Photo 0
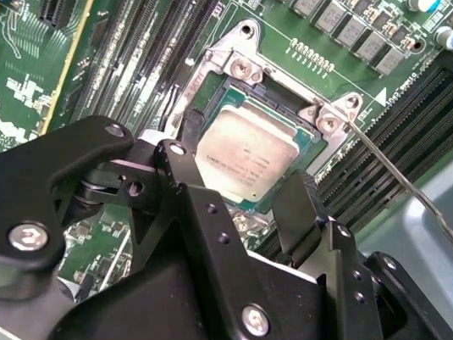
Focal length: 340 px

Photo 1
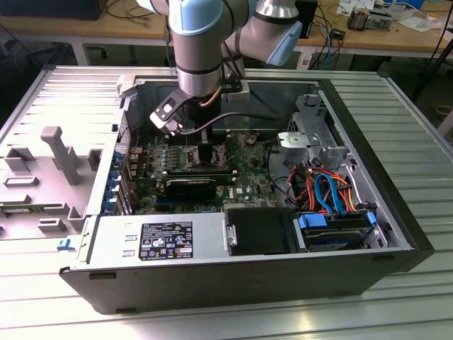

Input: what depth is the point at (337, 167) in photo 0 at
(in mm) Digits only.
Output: 168
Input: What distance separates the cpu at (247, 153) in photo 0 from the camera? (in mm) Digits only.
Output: 155
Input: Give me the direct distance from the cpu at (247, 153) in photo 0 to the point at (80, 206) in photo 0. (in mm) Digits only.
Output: 78
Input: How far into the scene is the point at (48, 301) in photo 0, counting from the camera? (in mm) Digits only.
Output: 62
